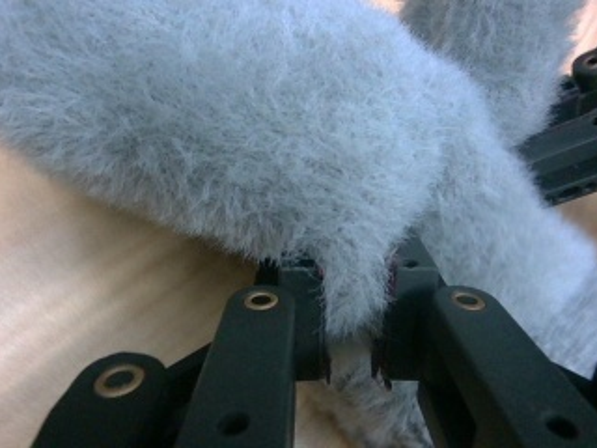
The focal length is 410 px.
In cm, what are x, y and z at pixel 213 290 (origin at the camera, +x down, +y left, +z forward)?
(2.3, 2.9, 13.8)

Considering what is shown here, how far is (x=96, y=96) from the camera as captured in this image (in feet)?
0.256

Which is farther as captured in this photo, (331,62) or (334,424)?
(334,424)

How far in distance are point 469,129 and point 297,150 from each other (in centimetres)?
4.1

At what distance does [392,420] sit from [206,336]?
0.062 meters

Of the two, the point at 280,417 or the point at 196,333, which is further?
the point at 196,333

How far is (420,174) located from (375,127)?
0.015m

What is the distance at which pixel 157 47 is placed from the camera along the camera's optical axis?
0.076 m

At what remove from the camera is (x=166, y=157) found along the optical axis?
0.080 m

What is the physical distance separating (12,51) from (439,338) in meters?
0.094

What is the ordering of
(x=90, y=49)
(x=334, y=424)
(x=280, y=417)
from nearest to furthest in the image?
(x=280, y=417) → (x=90, y=49) → (x=334, y=424)

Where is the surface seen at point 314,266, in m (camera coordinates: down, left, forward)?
(0.009, -0.003, 0.084)

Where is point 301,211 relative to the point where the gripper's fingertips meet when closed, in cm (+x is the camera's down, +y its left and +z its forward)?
(-1.0, 1.0, -3.2)

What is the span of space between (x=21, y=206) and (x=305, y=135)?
10.5 cm

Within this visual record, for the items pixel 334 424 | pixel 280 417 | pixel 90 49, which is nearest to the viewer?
pixel 280 417

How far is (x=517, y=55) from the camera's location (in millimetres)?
96

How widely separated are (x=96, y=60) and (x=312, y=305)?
6.3 cm

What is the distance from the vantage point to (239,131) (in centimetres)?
7.9

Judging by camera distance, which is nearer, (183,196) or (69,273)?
(183,196)

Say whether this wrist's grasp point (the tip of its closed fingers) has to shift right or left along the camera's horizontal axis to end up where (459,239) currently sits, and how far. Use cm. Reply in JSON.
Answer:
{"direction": "right", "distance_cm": 2.8}

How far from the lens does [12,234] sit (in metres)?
0.127

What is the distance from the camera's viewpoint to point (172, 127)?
0.258 ft

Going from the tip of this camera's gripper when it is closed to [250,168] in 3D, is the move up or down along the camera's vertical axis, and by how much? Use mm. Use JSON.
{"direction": "up", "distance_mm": 18}

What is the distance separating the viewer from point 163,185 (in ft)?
0.271

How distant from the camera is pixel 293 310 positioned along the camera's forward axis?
7.0cm

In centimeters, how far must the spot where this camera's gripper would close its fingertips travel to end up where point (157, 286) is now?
6.2

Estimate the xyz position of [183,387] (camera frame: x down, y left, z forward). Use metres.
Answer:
(0.026, 0.018, 0.065)
